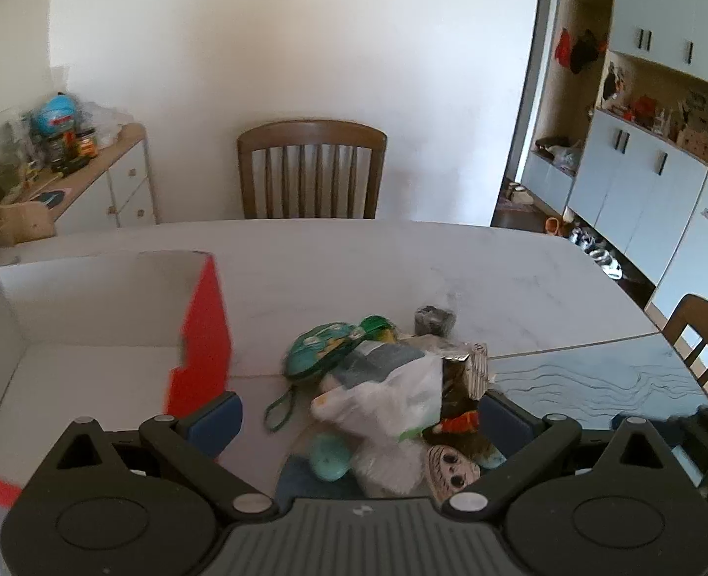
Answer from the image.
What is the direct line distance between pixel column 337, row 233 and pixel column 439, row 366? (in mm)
345 millimetres

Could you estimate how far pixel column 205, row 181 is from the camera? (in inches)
43.4 inches

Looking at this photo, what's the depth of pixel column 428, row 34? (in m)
0.930 metres

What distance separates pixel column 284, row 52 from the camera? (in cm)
91.2 centimetres

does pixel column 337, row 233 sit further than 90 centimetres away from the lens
no

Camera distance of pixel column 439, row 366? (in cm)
22.0 centimetres

